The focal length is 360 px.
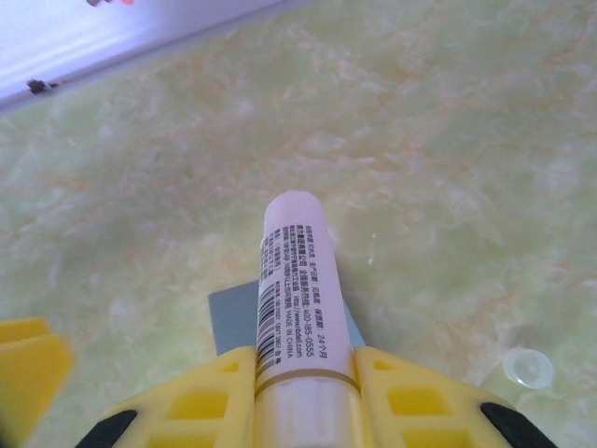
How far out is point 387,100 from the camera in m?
0.36

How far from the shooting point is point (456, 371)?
276mm

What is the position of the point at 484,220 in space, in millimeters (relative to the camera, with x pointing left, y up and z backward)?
(-154, 3, -302)

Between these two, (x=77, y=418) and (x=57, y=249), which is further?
(x=57, y=249)

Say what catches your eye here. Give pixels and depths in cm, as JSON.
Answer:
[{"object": "stick", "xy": [298, 280], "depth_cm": 9.7}]

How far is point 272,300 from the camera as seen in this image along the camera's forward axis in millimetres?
94

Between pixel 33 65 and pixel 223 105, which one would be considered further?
pixel 33 65

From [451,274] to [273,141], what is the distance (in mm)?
214

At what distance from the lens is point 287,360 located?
0.262 feet

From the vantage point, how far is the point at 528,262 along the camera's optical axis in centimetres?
28.5

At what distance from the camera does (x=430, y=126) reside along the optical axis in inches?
13.32

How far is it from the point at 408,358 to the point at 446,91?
247 millimetres

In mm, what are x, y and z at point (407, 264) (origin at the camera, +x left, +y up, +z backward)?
(-90, -34, -308)

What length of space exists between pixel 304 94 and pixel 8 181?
39.8 centimetres

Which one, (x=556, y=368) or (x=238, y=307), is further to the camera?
(x=238, y=307)

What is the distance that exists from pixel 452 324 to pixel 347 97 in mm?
236

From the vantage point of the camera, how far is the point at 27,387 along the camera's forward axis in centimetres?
12.6

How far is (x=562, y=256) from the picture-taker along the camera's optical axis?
0.28 m
